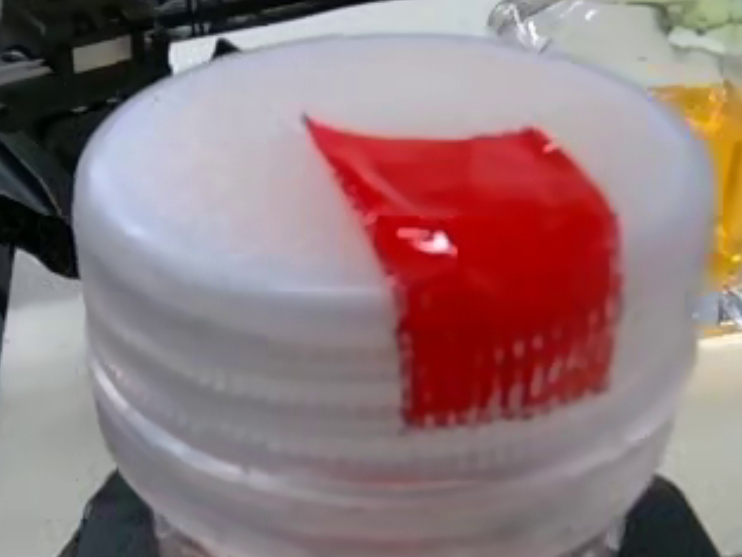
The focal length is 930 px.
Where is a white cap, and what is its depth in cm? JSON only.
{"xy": [276, 430], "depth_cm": 5.3}
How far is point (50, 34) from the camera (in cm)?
24.3
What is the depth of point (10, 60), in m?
0.247
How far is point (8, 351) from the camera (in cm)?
38.2
